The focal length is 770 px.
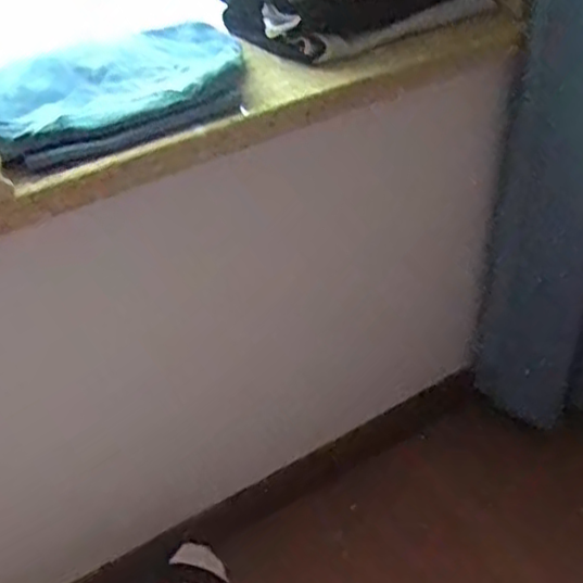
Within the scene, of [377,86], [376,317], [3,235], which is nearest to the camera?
[3,235]

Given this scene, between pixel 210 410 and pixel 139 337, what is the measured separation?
0.20m

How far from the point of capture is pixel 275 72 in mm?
865

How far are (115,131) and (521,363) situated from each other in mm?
782

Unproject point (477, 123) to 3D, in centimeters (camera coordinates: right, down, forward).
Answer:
(24.3, -22.0, 100.2)

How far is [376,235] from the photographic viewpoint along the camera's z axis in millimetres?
1066

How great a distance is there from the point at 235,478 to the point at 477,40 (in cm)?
71.8

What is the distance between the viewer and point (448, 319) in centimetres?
123.0

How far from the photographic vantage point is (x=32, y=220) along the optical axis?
28.79 inches

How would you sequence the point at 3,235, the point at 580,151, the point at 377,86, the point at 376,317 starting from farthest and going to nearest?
1. the point at 376,317
2. the point at 580,151
3. the point at 377,86
4. the point at 3,235

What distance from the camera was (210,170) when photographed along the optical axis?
2.716 ft

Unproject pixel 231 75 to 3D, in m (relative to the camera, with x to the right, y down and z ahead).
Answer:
(-0.061, -0.222, 0.792)

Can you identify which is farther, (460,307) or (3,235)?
(460,307)

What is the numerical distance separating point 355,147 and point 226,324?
297 millimetres

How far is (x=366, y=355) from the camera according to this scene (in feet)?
3.97

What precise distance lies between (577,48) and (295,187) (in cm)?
38.5

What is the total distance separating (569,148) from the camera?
40.75 inches

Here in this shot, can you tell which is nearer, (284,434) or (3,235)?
(3,235)

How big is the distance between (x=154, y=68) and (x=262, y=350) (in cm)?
44.9

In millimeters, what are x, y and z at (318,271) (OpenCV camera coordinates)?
(38, -27, 1064)

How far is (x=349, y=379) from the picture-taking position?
1.22 m

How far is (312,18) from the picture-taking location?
837 mm
